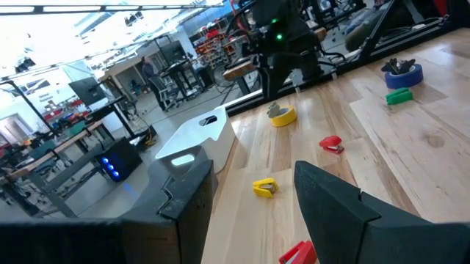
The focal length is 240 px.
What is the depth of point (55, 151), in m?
2.934
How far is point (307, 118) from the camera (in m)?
0.546
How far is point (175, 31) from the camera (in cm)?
499.9
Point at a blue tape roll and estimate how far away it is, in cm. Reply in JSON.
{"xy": [408, 79], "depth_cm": 46.0}
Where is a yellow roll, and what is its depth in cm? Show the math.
Location: (280, 121)
Edge pixels: (271, 122), (294, 111)
Size in pixels = sqrt((294 - 271)^2 + (122 - 111)^2) = 25 px
Physical size: about 6.1 cm
Depth = focal length * physical size / size in pixels = 240 * 6.1 / 25 = 58.6 cm
